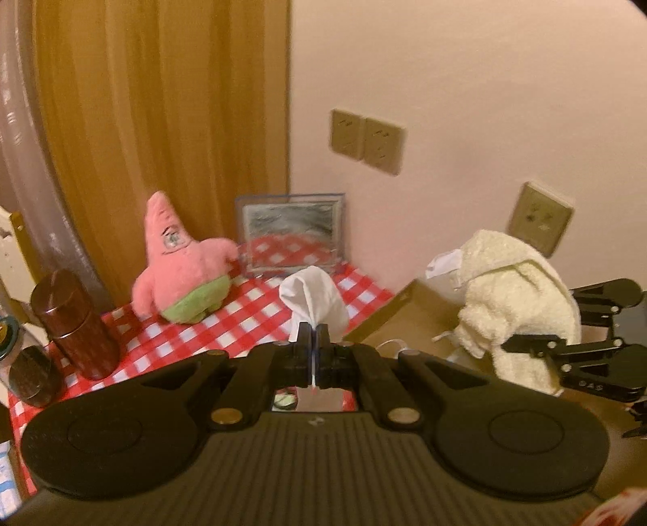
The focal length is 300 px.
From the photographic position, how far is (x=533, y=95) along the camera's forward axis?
0.880 ft

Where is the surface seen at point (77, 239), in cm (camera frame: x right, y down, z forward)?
(-45.3, -3.3, 44.1)

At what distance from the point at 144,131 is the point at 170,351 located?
0.405m

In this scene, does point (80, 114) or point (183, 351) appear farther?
point (183, 351)

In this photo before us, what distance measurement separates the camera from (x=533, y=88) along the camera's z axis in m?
0.263

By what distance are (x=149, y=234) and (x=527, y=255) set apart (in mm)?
578

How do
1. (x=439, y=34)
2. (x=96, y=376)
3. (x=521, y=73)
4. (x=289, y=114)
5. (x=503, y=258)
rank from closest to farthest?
(x=503, y=258), (x=521, y=73), (x=439, y=34), (x=96, y=376), (x=289, y=114)

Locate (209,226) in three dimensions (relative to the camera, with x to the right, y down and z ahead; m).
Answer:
(-0.242, -0.069, 0.652)

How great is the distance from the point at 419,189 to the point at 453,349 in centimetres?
29.7

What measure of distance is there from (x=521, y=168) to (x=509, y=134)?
4.9 centimetres

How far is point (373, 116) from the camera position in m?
0.487

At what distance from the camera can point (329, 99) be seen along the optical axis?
0.541 m

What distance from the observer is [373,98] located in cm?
46.8

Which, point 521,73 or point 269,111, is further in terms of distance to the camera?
point 269,111

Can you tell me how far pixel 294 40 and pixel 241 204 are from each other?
380 millimetres

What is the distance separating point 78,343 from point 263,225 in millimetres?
425

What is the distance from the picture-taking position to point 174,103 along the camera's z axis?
0.456 meters

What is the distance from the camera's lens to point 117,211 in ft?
1.567

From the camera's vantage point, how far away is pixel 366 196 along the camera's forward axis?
58.8cm

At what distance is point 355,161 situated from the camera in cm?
56.7

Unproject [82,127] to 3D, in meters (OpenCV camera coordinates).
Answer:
(-0.388, -0.214, 0.353)

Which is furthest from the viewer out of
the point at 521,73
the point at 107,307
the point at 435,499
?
the point at 107,307

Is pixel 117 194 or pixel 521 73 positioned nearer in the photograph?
pixel 521 73
